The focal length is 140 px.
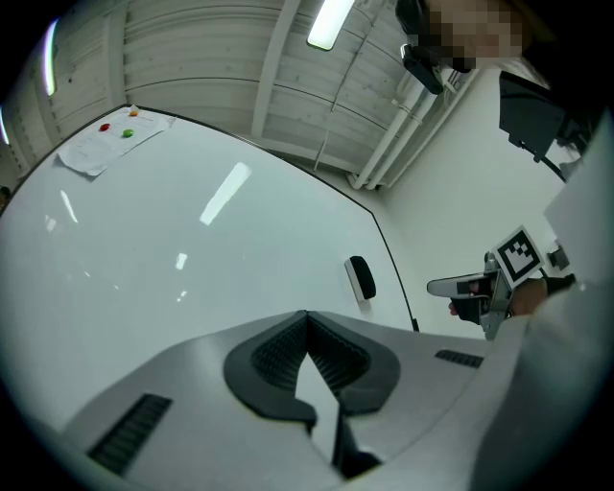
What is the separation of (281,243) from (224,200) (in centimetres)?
13.5

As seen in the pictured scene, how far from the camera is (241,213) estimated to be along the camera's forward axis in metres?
0.255

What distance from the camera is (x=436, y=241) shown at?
3.560 feet

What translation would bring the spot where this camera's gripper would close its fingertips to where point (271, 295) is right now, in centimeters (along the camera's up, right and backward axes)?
(-2.5, -6.0, -10.0)

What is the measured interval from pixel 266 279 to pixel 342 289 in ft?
0.588

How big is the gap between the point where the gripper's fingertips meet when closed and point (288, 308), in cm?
12.0

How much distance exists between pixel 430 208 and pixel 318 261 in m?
1.525

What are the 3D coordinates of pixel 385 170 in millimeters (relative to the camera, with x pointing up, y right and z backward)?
(815, 870, -1374)

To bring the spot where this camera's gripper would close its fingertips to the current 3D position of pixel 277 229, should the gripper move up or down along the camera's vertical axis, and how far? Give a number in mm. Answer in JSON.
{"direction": "up", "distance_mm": 83}

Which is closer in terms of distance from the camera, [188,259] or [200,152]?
[188,259]

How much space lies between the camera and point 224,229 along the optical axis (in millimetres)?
219

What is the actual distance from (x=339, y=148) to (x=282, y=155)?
0.665 m

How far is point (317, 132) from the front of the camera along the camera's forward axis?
1.324 meters

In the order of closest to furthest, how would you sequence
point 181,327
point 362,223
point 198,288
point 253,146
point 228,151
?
point 181,327 → point 198,288 → point 228,151 → point 253,146 → point 362,223

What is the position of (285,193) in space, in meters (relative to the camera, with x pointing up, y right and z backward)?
(0.137, -0.055, -0.372)

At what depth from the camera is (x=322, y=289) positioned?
0.914ft

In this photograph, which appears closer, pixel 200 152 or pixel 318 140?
pixel 200 152

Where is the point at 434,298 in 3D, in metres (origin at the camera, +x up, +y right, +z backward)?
(-0.505, 1.184, -1.033)

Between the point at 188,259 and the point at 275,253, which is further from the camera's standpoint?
the point at 275,253

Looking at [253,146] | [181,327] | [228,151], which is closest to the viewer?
[181,327]

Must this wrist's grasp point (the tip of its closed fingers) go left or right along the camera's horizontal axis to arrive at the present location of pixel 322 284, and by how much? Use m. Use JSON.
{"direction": "right", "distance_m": 0.026}

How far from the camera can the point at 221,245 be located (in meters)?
0.203

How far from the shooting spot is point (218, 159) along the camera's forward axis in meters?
0.287

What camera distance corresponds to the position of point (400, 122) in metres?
0.928

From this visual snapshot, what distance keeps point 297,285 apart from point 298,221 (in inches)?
6.33

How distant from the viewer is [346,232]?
46.2cm

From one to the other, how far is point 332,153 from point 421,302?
1765mm
